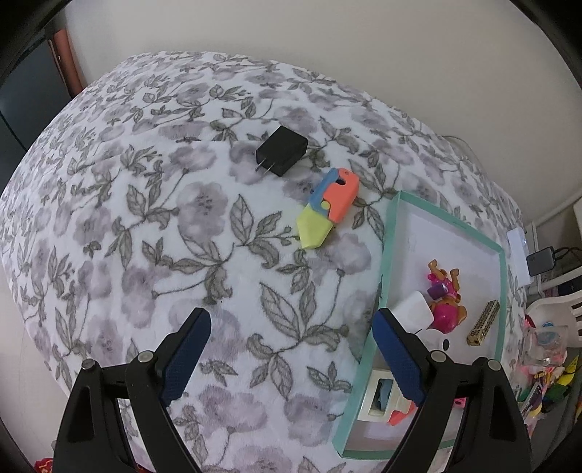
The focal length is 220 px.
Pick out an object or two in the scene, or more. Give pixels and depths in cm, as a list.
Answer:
- grey-and-white floral cloth (153, 226): 21.4 cm
- black cube-shaped plug adapter (282, 155): 23.2 cm

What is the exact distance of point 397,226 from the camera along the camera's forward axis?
0.805 feet

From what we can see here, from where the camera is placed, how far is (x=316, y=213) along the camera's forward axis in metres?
0.22

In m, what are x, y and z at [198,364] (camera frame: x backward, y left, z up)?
(-0.177, 0.086, -0.106)

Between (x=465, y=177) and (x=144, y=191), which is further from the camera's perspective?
(x=465, y=177)

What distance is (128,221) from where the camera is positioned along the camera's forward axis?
0.21 meters

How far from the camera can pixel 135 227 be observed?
0.689ft

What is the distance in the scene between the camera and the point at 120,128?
25.9 cm

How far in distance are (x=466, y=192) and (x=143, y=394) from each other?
0.46 m

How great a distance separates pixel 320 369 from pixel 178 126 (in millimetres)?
358

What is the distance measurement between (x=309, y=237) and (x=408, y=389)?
16.9cm

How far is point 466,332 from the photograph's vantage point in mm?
212

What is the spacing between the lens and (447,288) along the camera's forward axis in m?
0.20

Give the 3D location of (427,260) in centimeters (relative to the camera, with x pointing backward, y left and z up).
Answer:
(-23.7, -16.9, -1.2)

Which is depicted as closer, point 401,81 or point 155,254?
point 155,254

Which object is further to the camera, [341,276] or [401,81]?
[401,81]

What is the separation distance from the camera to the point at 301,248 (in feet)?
0.74

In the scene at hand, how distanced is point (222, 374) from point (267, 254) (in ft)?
0.41
